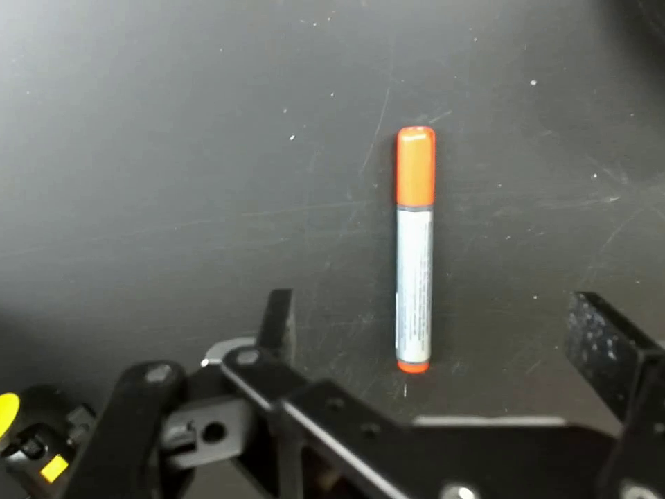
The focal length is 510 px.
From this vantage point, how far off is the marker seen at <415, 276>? 26.0 centimeters
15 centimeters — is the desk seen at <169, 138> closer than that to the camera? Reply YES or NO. NO
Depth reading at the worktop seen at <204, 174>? 25.5 centimeters
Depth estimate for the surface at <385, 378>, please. 29.4 centimeters
